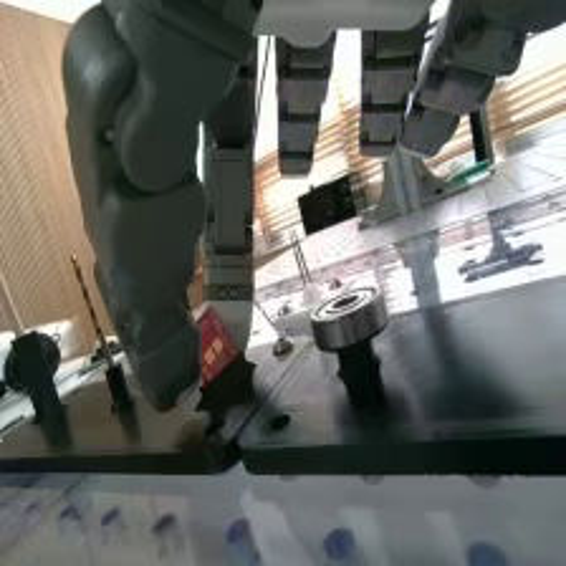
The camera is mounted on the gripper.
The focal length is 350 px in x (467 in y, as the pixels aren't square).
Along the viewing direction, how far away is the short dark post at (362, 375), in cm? 10 cm
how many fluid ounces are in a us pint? 16 fluid ounces
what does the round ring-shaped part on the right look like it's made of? shiny metal
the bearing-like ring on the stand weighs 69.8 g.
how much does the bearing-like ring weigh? 69.8 g
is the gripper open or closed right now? the thumb and a finger are closed around a small red piece.
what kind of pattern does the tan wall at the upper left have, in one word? stripes
